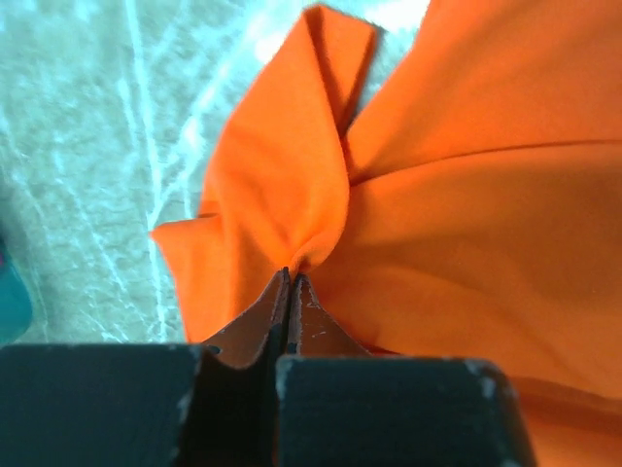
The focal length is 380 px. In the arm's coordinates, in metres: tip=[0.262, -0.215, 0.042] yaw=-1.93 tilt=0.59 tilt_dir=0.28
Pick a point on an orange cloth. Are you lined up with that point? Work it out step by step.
Orange cloth: pixel (450, 221)
Spot straight below the gripper: (322, 249)
Gap right in the image ≈ 0.053 m
Gap up in the image ≈ 0.027 m
Image right, in the arm's axes = (cos(yaw), sin(yaw)) = (cos(-1.93), sin(-1.93)) = (-0.352, -0.936)
Image up, in the arm's axes = (-sin(yaw), cos(yaw)) = (0.936, -0.352)
Move = gap right · image right + gap up · image up = 0.053 · (-0.352, -0.936) + 0.027 · (0.936, -0.352) = (0.007, -0.059) m
Goal = tip + move = (0.262, -0.215) + (0.007, -0.059) = (0.269, -0.274) m
Distance to move = √(0.007² + (-0.059)²) = 0.059 m
Lined up (within 0.02 m)? 0.059 ≥ 0.02, so no
